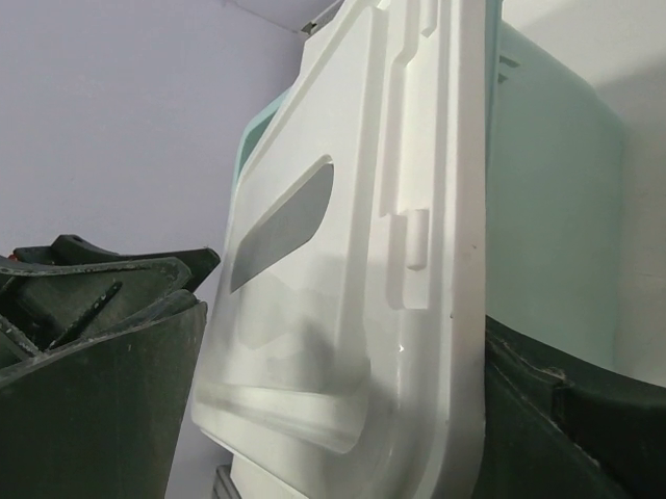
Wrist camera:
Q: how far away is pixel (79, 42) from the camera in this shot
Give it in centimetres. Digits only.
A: 60.5
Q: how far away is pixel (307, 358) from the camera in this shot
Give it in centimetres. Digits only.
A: 16.2
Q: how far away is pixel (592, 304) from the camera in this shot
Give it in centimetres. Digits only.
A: 22.6
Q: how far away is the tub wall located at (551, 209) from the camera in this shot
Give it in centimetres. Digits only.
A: 20.3
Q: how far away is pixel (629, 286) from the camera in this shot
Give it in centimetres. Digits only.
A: 24.0
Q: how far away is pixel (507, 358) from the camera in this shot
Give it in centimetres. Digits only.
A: 9.2
